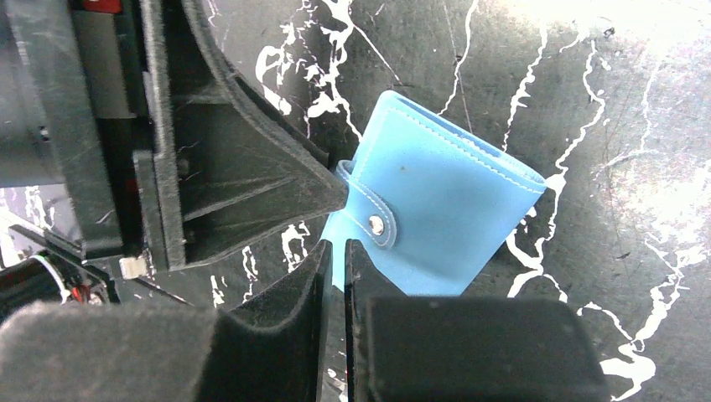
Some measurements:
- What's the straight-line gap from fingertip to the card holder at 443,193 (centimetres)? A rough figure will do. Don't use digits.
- five centimetres
